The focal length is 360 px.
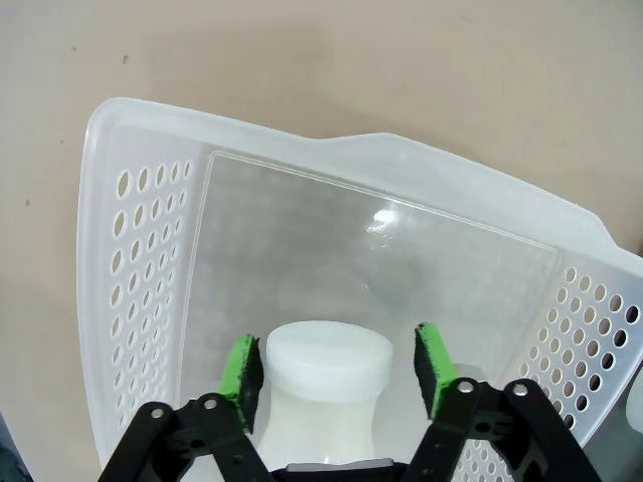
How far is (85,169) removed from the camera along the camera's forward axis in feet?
0.25

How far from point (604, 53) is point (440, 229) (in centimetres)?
14.3

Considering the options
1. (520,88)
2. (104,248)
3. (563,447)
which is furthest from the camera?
(520,88)

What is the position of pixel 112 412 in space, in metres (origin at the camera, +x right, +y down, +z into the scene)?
(-0.076, 0.061, 0.107)

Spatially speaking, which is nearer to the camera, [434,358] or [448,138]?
[434,358]

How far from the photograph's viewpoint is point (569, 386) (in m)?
0.14

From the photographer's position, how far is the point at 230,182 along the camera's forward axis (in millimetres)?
152

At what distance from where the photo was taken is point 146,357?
0.14m

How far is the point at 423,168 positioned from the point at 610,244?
6.8cm

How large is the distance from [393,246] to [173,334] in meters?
0.12

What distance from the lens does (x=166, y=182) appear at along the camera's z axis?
0.12m

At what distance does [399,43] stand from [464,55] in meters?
0.03

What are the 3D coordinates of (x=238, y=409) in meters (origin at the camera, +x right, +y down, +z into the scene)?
(-0.024, 0.049, 0.099)

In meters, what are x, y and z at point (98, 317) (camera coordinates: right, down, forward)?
(-0.065, 0.021, 0.092)

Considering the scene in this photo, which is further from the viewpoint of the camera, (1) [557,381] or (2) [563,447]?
(1) [557,381]

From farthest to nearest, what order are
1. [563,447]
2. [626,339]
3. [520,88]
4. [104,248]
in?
1. [520,88]
2. [626,339]
3. [104,248]
4. [563,447]

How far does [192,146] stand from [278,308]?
8.5cm

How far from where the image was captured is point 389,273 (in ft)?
0.55

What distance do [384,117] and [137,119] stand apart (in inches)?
4.08

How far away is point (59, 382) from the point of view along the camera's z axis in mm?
188

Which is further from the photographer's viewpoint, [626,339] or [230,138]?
[626,339]

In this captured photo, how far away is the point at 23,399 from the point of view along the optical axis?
195mm

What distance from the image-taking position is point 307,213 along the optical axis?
0.517 ft
